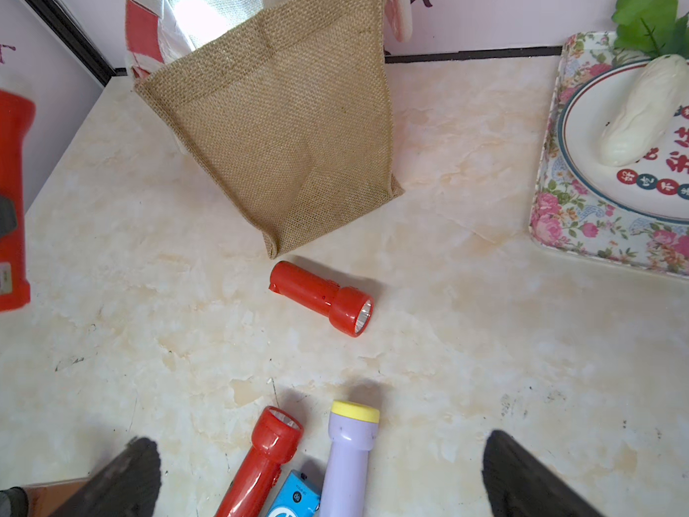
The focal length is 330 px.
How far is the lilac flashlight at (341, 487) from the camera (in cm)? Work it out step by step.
Actual size ~ 3.6 cm
Edge pixels: (323, 484), (364, 491)
Apparent size = sqrt((364 - 323)**2 + (491 - 484)**2) = 42 px
Depth = focal length * actual size / apparent size = 330 * 3.6 / 42 = 28.3 cm
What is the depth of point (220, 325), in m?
0.421
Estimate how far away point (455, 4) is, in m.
0.473
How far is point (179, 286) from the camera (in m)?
0.460
